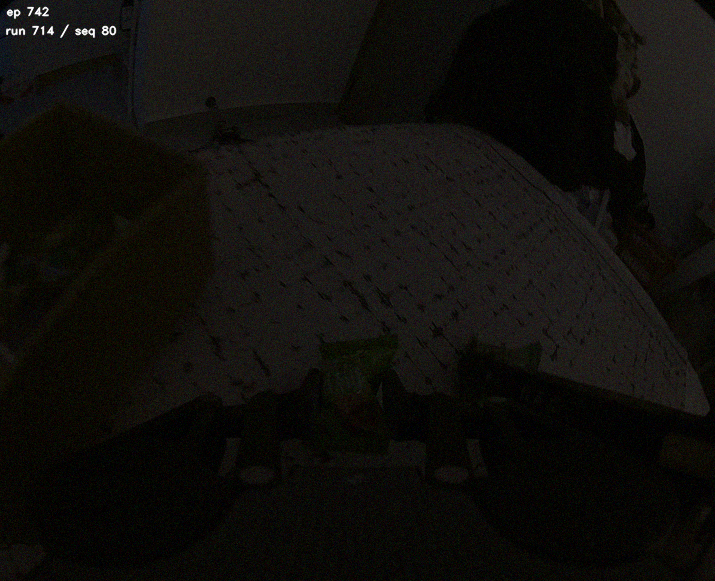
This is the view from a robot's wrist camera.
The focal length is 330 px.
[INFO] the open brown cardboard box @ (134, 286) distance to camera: 12 centimetres
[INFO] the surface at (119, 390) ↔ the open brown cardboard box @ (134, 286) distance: 6 centimetres
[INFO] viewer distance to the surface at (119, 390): 14 centimetres
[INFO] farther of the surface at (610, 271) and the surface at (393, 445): the surface at (610, 271)
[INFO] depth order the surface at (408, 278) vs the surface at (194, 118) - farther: the surface at (194, 118)
